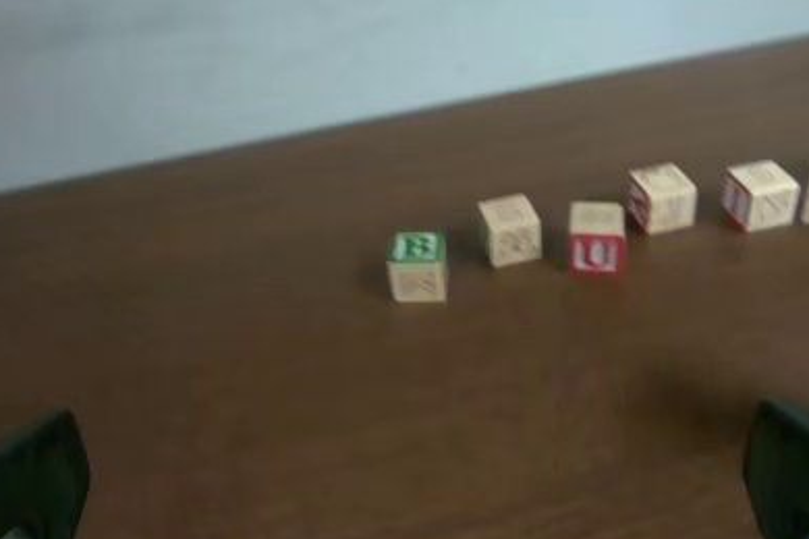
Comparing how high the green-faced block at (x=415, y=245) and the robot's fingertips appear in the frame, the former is higher.
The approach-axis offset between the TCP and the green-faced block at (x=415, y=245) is 11 inches.
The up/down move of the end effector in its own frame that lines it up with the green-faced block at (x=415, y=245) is 5 inches down.
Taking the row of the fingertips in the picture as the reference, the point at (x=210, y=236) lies above it.
